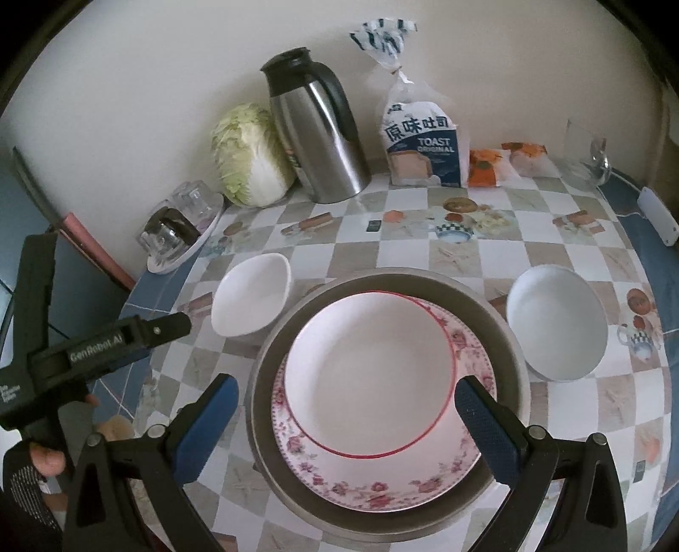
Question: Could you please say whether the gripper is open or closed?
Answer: The gripper is open, with its two jaws spread wide apart.

Question: Depth estimate for the squarish white bowl @ (253, 295), please. Measure in cm. No need to be exact. Answer in a sentence.
Answer: It's roughly 35 centimeters from the lens.

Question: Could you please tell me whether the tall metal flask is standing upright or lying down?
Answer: Standing upright

Question: Note to self: check how much farther the toast bag @ (419, 144) is from the camera than the floral plate @ (381, 483). Measure in cm. No need to be exact. Answer in a sentence.
Answer: That's about 16 centimeters.

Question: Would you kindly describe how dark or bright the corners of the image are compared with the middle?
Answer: The corners are darker than the middle of the image.

Question: How much farther off is the cabbage @ (250, 154) than the steel basin @ (511, 352)? Measure in cm. No need to be exact. Tell me briefly.
Answer: By about 21 centimeters.

Question: Of the steel jug @ (323, 127) and the round white bowl @ (555, 320), which one is farther from the camera? Answer in a sentence.
Answer: That would be the steel jug.

